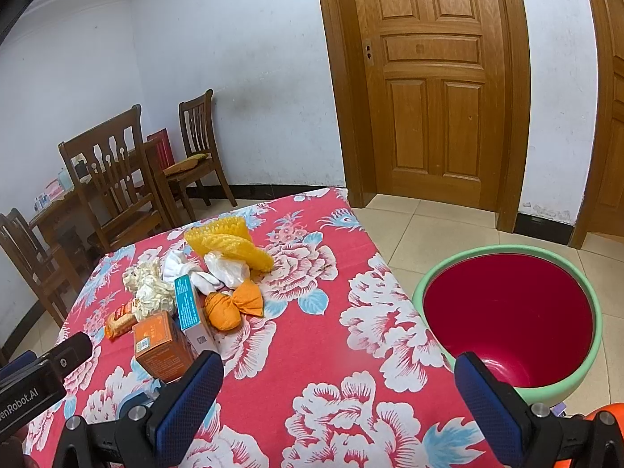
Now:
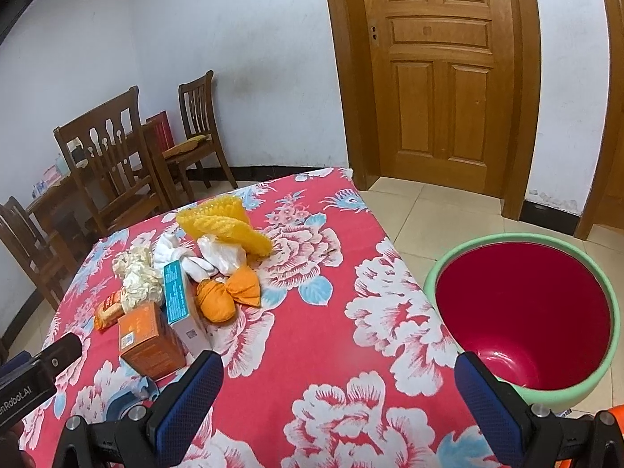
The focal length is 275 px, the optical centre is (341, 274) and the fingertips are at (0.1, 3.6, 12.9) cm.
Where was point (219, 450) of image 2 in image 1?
[226, 443]
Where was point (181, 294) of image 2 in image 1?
[192, 304]
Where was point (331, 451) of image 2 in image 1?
[327, 441]
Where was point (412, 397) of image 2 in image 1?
[400, 393]
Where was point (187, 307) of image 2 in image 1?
[197, 315]
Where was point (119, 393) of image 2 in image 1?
[131, 395]
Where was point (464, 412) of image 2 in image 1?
[448, 407]
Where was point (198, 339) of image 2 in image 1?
[207, 344]
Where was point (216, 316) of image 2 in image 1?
[223, 325]
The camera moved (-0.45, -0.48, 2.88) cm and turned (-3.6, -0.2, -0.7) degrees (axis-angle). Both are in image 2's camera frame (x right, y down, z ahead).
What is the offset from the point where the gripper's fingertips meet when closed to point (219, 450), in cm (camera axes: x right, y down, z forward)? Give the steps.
Match in image 1: (226, 443)
Lens distortion: too large to triangulate
Depth ≈ 15.5 cm
Right of the camera ≈ -8.9 cm
Down from the camera ≈ 12.8 cm
From the fingertips = (right, down, depth) − fingertips = (-8.9, 12.8, 15.5) − (0.1, 3.6, 12.9) = (-9.0, 9.2, 2.6) cm
If I closed now, would that point be between the fingertips? no
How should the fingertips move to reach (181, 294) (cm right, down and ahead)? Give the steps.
Match in image 1: (192, 304)
Lens distortion: too large to triangulate
Depth ≈ 20.8 cm
Right of the camera ≈ -13.8 cm
Down from the camera ≈ 1.7 cm
From the fingertips = (right, down, depth) − fingertips = (-13.8, 1.7, 20.8) − (0.1, 3.6, 12.9) = (-13.9, -1.9, 7.9) cm
If I closed now, would that point be between the fingertips? no
